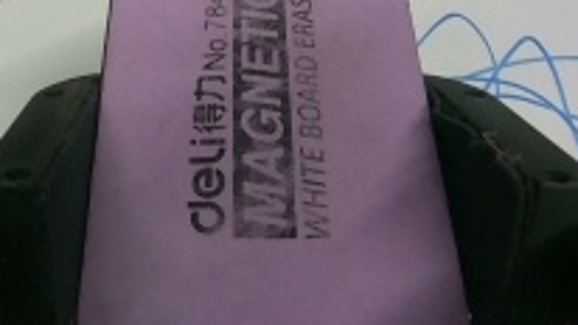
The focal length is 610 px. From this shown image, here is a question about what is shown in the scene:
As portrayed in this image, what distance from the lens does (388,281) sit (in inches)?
3.15

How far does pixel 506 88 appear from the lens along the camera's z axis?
200mm

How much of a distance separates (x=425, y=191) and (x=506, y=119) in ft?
0.047

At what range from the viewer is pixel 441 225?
0.273 ft

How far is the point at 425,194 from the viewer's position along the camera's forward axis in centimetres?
8.4

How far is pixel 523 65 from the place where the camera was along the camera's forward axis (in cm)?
20.6

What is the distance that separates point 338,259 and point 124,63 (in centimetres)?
4.1

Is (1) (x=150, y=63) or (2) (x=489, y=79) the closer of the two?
(1) (x=150, y=63)

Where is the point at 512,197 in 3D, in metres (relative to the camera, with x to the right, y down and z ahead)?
(0.024, 0.004, 0.073)

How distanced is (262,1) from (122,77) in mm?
25

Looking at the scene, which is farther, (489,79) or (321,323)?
(489,79)

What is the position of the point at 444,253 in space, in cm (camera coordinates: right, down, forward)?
(1.9, 1.1, 8.2)

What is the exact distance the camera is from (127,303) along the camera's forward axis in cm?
7.6

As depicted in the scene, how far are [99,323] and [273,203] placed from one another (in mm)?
27

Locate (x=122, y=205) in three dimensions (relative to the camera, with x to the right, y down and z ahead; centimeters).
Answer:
(-2.2, 0.6, 8.0)

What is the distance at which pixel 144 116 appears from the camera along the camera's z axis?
0.084m

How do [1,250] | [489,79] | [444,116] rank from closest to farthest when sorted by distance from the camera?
[1,250] → [444,116] → [489,79]

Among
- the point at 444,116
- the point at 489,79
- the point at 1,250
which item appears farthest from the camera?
the point at 489,79

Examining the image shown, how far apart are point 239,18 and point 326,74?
0.016 metres

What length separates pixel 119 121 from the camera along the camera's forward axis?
0.275 feet

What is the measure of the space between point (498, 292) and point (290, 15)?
1.85 inches

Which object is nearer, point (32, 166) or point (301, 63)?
point (32, 166)

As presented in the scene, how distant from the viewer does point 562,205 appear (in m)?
0.071
